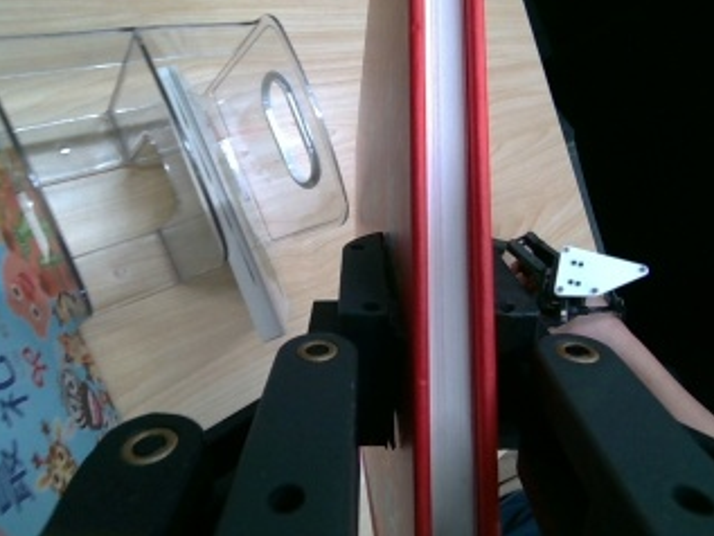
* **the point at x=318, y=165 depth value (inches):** 13
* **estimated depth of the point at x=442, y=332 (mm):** 74
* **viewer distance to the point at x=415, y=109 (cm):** 8
